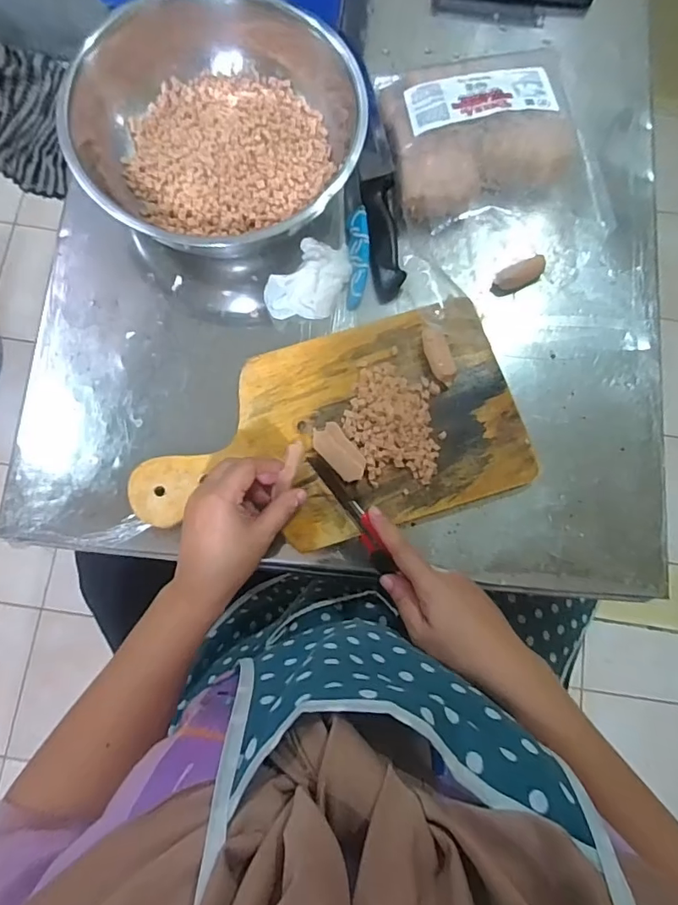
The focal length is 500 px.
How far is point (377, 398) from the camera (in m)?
0.429
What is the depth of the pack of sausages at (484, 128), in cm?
48.4
